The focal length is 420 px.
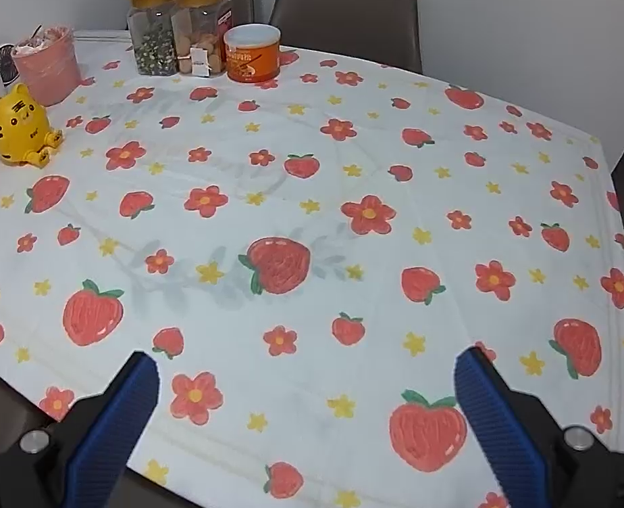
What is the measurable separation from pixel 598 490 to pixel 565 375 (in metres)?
0.43

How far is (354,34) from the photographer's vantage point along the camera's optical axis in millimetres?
1093

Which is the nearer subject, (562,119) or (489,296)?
(489,296)

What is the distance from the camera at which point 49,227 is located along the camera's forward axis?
495 millimetres

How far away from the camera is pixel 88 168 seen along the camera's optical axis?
569 mm

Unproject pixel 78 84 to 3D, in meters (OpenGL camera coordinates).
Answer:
(-0.488, 0.351, -0.716)

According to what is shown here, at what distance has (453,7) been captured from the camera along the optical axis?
104.3 centimetres

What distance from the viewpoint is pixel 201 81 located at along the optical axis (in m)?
0.72

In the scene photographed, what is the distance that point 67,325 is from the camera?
16.23 inches

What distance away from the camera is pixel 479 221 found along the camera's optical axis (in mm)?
531

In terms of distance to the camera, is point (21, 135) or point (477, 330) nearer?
point (477, 330)

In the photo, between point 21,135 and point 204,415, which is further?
point 21,135

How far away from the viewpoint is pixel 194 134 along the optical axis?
24.25 inches

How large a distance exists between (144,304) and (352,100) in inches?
19.02

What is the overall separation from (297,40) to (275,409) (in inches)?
42.38

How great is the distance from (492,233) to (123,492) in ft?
2.25

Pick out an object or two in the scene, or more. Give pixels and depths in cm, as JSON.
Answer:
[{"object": "table", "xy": [236, 205], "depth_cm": 53.0}, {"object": "yellow tiger toy", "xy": [19, 124], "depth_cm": 52.6}, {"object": "pink bucket", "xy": [46, 66], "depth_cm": 61.9}, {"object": "orange can", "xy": [252, 53], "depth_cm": 66.0}]

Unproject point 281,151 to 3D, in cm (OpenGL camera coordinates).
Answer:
(-4.4, 15.1, -59.7)
